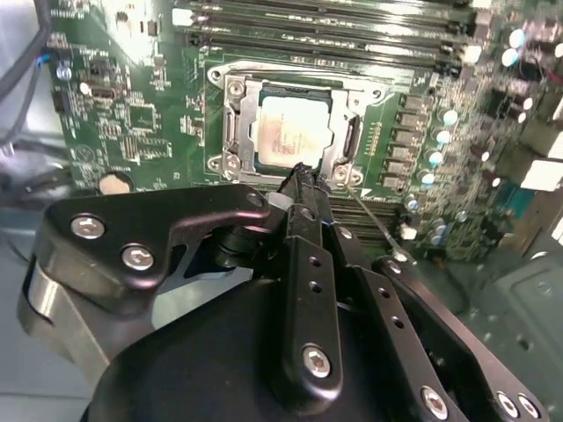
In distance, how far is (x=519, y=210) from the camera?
0.233 metres

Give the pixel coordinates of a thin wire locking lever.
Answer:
(382,227)

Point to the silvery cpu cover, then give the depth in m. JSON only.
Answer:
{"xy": [281, 88], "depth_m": 0.201}

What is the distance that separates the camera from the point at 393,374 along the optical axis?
68 millimetres

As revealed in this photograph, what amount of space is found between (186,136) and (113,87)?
4.9cm

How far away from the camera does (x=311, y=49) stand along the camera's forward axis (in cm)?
19.1

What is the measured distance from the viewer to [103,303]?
0.217 ft

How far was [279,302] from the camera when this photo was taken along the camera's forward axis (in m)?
0.078

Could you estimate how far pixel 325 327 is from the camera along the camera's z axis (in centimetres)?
7.1

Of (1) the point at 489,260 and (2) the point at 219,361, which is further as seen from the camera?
(1) the point at 489,260

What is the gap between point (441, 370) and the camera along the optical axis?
0.093 m

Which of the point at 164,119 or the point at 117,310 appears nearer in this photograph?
the point at 117,310

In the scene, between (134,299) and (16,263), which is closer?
(134,299)

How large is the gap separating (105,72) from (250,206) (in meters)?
0.151

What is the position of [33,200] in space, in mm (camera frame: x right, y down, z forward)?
(-185, -6, 260)

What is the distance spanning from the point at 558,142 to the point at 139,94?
0.239 m

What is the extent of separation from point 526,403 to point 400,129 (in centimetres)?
16.4

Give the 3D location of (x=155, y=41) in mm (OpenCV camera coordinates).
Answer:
(-69, -92, 191)

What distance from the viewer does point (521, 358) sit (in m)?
0.188
